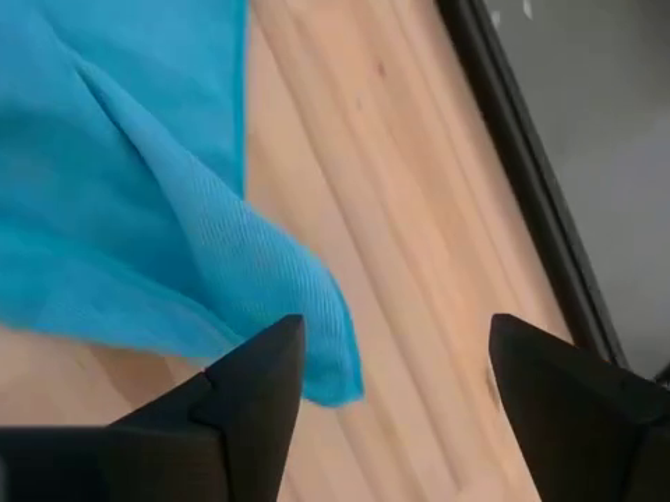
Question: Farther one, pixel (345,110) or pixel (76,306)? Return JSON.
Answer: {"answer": "pixel (345,110)"}

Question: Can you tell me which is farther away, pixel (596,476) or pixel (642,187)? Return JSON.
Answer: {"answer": "pixel (642,187)"}

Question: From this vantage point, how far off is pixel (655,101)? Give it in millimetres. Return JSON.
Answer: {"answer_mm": 1812}

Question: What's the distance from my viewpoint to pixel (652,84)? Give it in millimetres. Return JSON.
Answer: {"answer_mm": 1816}

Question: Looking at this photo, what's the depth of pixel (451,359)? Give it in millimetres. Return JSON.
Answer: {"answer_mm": 277}

